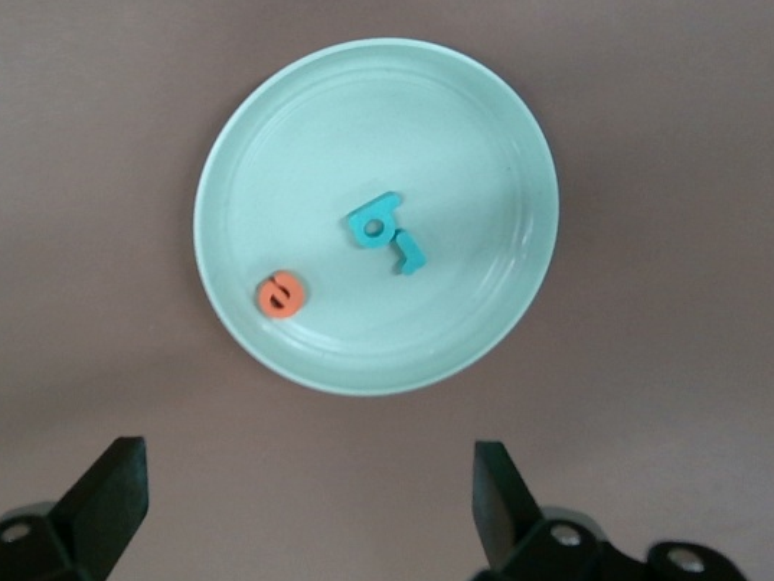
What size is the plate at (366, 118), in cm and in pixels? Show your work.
Physical size ≈ 19.7 cm
Edge pixels: (193, 216), (557, 216)
Size in the image = 557 − 193 = 364 px
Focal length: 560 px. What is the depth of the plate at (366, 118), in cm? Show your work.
Depth = focal length × physical size ÷ size in the image = 560 × 19.7 ÷ 364 = 30.3 cm
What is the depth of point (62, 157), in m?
0.289
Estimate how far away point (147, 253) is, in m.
0.311
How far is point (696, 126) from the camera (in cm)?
33.2
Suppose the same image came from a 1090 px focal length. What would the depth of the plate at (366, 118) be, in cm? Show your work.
Depth = focal length × physical size ÷ size in the image = 1090 × 19.7 ÷ 364 = 59.0 cm
